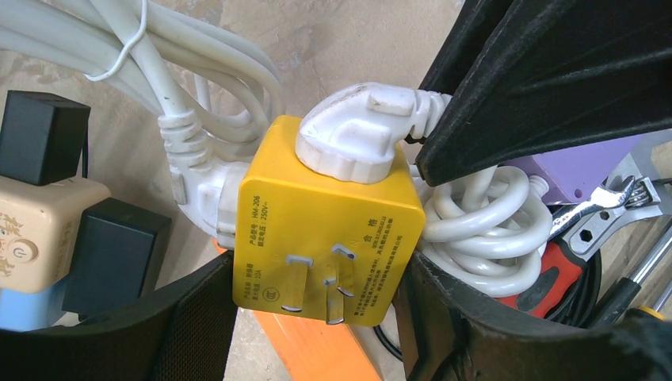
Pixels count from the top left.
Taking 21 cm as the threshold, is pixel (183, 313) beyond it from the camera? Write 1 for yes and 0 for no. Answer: 0
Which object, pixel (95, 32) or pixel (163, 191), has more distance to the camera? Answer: The farther one is pixel (163, 191).
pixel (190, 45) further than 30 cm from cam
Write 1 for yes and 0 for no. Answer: 0
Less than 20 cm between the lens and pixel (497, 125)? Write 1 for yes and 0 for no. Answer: 1
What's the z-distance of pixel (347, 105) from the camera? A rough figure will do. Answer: It's about 11 cm away.
